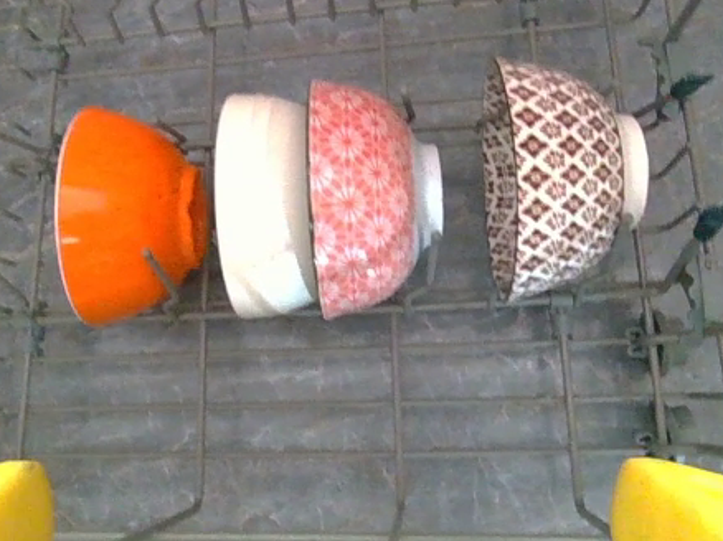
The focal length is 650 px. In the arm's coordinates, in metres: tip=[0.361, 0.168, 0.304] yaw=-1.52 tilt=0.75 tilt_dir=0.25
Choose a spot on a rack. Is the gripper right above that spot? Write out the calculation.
Rack: pixel (398, 419)
Where the gripper would land: (419, 445)
Error right in the image ≈ -0.011 m
Error up in the image ≈ 0.015 m
Image right, in the arm's axes = (cos(yaw), sin(yaw)) = (cos(-1.52), sin(-1.52)) = (0.051, -0.999)
Image up, in the arm's axes = (-sin(yaw), cos(yaw)) = (0.999, 0.051)
Move = error right × image right + error up × image up = -0.011 × (0.051, -0.999) + 0.015 × (0.999, 0.051) = (0.014, 0.012) m
Goal = tip + move = (0.361, 0.168) + (0.014, 0.012) = (0.375, 0.180) m
Distance to move = √(0.014² + 0.012²) = 0.018 m
Lined up (within 0.02 m)? 0.018 < 0.02, so yes
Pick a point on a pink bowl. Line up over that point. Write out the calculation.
Pink bowl: pixel (363, 221)
Where the gripper would land: (419, 445)
Error right in the image ≈ -0.013 m
Error up in the image ≈ 0.093 m
Image right, in the arm's axes = (cos(yaw), sin(yaw)) = (cos(-1.52), sin(-1.52)) = (0.051, -0.999)
Image up, in the arm's axes = (-sin(yaw), cos(yaw)) = (0.999, 0.051)
Move = error right × image right + error up × image up = -0.013 × (0.051, -0.999) + 0.093 × (0.999, 0.051) = (0.092, 0.018) m
Goal = tip + move = (0.361, 0.168) + (0.092, 0.018) = (0.453, 0.186) m
Distance to move = √(0.092² + 0.018²) = 0.094 m
Lined up before the move (within 0.02 m)? 0.094 ≥ 0.02, so no
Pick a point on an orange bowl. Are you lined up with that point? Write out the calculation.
Orange bowl: pixel (122, 235)
Where the gripper would land: (419, 445)
Error right in the image ≈ -0.129 m
Error up in the image ≈ 0.098 m
Image right, in the arm's axes = (cos(yaw), sin(yaw)) = (cos(-1.52), sin(-1.52)) = (0.051, -0.999)
Image up, in the arm's axes = (-sin(yaw), cos(yaw)) = (0.999, 0.051)
Move = error right × image right + error up × image up = -0.129 × (0.051, -0.999) + 0.098 × (0.999, 0.051) = (0.091, 0.134) m
Goal = tip + move = (0.361, 0.168) + (0.091, 0.134) = (0.452, 0.302) m
Distance to move = √(0.091² + 0.134²) = 0.162 m
Lined up (within 0.02 m)? 0.162 ≥ 0.02, so no
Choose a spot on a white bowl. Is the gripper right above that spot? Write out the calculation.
White bowl: pixel (264, 225)
Where the gripper would land: (419, 445)
Error right in the image ≈ -0.057 m
Error up in the image ≈ 0.095 m
Image right, in the arm's axes = (cos(yaw), sin(yaw)) = (cos(-1.52), sin(-1.52)) = (0.051, -0.999)
Image up, in the arm's axes = (-sin(yaw), cos(yaw)) = (0.999, 0.051)
Move = error right × image right + error up × image up = -0.057 × (0.051, -0.999) + 0.095 × (0.999, 0.051) = (0.092, 0.062) m
Goal = tip + move = (0.361, 0.168) + (0.092, 0.062) = (0.453, 0.230) m
Distance to move = √(0.092² + 0.062²) = 0.111 m
Lined up (within 0.02 m)? 0.111 ≥ 0.02, so no
